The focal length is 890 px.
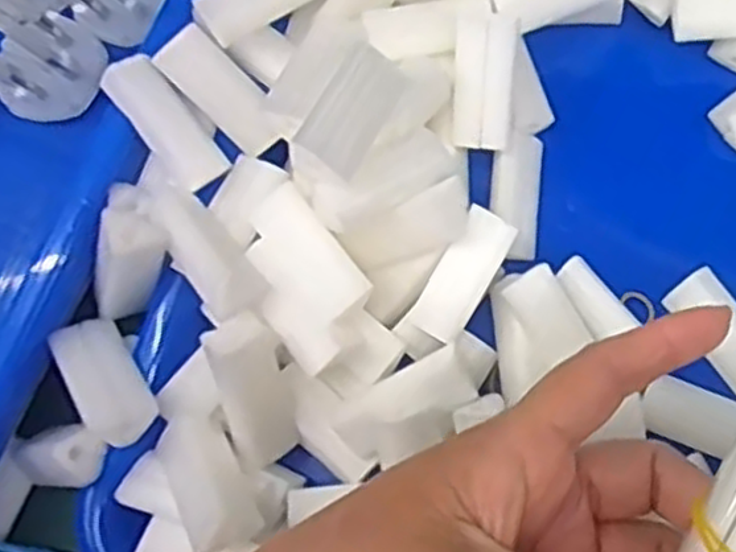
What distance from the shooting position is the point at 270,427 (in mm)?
301

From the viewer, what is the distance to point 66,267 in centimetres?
31.3

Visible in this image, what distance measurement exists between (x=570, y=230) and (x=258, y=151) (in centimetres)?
11.3

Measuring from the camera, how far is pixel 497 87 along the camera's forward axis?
0.301 metres

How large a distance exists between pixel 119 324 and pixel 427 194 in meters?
0.118

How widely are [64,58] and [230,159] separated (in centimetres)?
6.6

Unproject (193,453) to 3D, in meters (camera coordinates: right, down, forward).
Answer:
(-0.052, 0.055, 0.291)

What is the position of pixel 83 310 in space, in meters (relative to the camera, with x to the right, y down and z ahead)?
(-0.092, 0.011, 0.318)

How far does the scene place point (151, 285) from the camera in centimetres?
31.5

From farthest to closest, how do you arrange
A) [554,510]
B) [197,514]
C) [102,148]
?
1. [102,148]
2. [197,514]
3. [554,510]

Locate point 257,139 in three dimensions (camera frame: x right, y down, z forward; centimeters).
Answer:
(-3.6, -4.7, 31.6)

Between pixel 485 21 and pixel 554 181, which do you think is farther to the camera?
pixel 554 181

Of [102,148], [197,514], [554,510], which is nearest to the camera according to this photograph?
[554,510]

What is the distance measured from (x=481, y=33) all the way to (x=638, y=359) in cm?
12.6

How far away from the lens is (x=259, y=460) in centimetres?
29.9

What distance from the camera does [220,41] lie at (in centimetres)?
30.5

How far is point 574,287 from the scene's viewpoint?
297mm

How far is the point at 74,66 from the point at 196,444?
0.141 metres

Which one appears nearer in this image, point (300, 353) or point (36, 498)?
point (300, 353)

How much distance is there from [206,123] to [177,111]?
0.033ft

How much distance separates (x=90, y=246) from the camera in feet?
1.024

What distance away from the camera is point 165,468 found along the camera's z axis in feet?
0.971
